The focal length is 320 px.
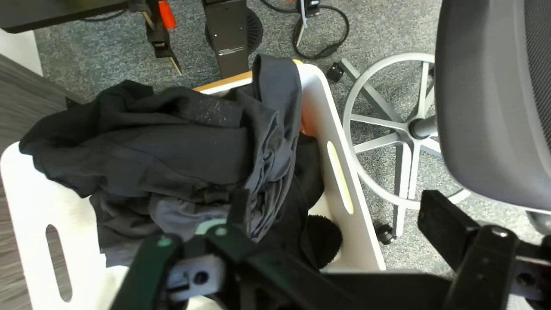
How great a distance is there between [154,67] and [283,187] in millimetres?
1003

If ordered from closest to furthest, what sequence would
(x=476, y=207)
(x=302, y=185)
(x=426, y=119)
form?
(x=302, y=185), (x=426, y=119), (x=476, y=207)

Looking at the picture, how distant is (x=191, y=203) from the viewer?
307 millimetres

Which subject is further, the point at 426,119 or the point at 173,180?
the point at 426,119

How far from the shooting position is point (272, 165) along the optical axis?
0.36 meters

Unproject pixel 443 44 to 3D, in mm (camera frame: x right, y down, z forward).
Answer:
(275, -186, 524)

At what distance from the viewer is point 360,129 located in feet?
3.75

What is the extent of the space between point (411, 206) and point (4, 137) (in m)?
1.05

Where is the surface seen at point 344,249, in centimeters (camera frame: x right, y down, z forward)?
(10.4, 14.3, 48.8)

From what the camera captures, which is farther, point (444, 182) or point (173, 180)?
point (444, 182)

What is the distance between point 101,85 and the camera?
117.4 centimetres

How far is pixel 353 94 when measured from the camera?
1.00 m

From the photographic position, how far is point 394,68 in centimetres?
129.6

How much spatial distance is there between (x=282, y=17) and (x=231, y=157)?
3.713 feet

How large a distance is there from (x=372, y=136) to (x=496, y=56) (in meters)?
0.77

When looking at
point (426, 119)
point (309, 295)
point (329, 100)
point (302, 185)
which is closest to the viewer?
point (309, 295)

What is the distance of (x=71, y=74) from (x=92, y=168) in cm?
109.6

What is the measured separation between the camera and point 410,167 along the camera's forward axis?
1067 millimetres

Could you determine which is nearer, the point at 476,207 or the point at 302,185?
the point at 302,185

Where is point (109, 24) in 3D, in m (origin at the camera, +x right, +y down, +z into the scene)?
(-0.630, -0.500, 1.193)

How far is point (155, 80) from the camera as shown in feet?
3.89

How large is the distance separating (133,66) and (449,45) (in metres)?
1.07

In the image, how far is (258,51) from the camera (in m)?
1.28
